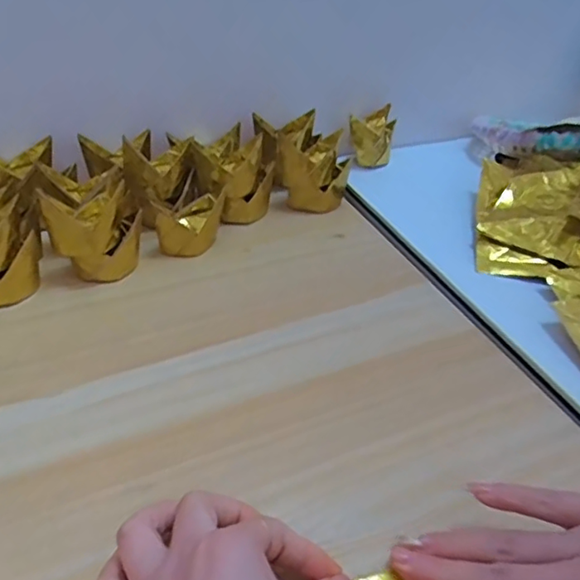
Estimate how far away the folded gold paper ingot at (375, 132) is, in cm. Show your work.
Endpoints: (378, 109), (378, 167)
Real size ~ 5.7 cm
Size in pixels = 167 - 109 = 58 px
Focal length ~ 590 px
Depth = focal length * real size / size in pixels = 590 * 5.7 / 58 = 58.0 cm
